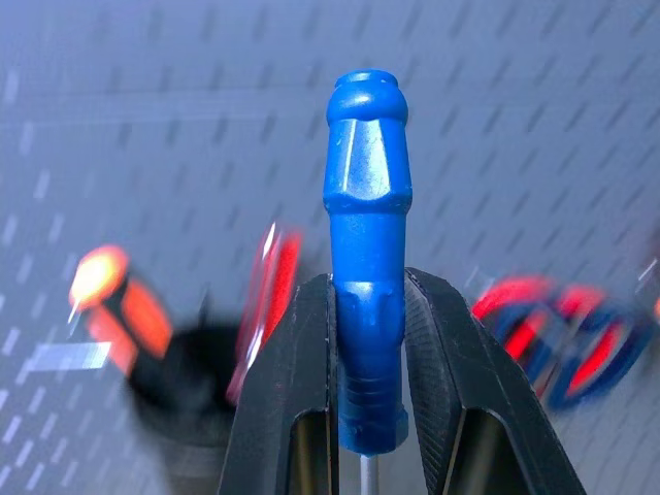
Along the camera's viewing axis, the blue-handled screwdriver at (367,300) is 90 millimetres out.
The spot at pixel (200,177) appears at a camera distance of 245 millimetres.
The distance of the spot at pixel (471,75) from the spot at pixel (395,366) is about 209 millimetres.
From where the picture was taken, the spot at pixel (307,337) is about 72 millimetres away.
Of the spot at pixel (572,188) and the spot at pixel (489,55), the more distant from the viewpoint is the spot at pixel (572,188).
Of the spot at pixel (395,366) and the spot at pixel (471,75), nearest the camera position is the spot at pixel (395,366).
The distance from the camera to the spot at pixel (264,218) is 258 millimetres.
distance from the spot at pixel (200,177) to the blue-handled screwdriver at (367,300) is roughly 187 millimetres
